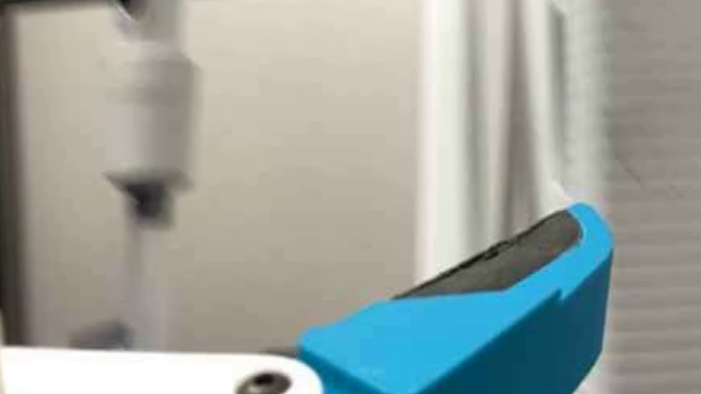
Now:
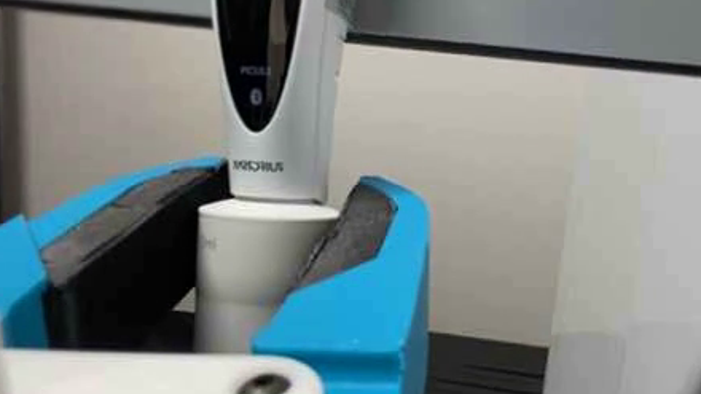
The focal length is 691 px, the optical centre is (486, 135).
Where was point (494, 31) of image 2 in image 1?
out of view
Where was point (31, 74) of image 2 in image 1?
[28, 185]
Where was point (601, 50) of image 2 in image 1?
out of view
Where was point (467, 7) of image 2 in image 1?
out of view
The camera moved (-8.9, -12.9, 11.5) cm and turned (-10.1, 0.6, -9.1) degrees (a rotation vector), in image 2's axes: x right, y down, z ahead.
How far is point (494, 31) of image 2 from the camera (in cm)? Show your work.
Same point in image 1: out of view, so can't triangulate
Depth ≈ 19.5 cm
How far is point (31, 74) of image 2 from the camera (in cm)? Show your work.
Same point in image 1: (28, 185)
Lens distortion: too large to triangulate
Depth ≈ 83.4 cm
